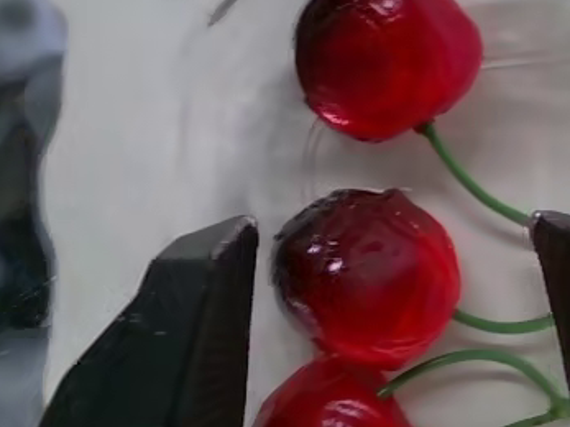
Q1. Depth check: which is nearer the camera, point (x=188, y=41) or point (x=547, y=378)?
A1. Point (x=547, y=378).

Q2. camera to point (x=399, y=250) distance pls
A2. Approx. 10.1 cm.

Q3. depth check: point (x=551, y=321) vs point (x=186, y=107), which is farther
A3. Point (x=186, y=107).

